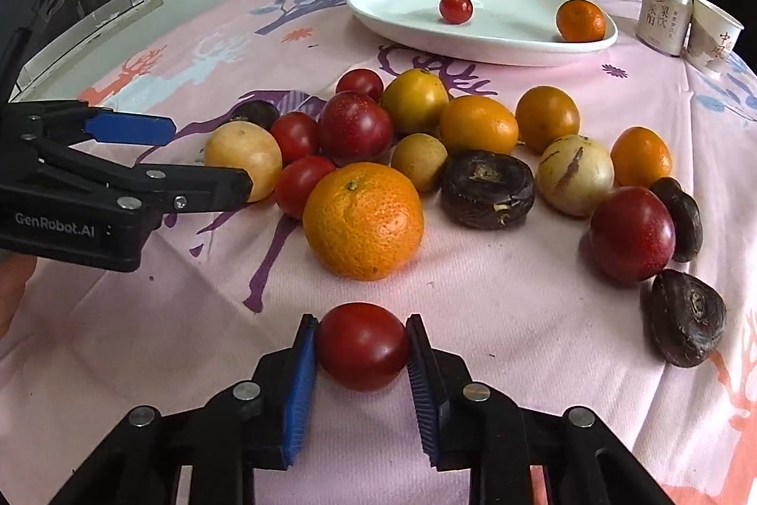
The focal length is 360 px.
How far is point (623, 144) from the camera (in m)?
0.148
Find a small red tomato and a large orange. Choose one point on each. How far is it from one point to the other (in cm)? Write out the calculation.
Small red tomato: at (362, 347), depth ≈ 10.3 cm
Large orange: at (364, 221), depth ≈ 12.1 cm
Gap in the image plane ≈ 3.8 cm
Depth gap = 12.1 − 10.3 = 1.8 cm
Total distance = √(gap in the image plane² + depth gap²) = √(3.8² + 1.8²) = 4.2 cm
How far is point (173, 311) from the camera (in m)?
0.147
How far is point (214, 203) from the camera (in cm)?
12.9
